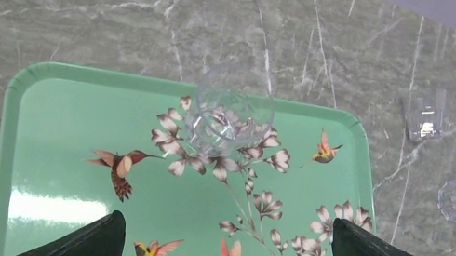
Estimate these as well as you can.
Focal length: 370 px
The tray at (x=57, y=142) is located 29.7 centimeters from the end effector's fingertips.
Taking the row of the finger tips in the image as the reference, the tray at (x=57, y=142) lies above it.
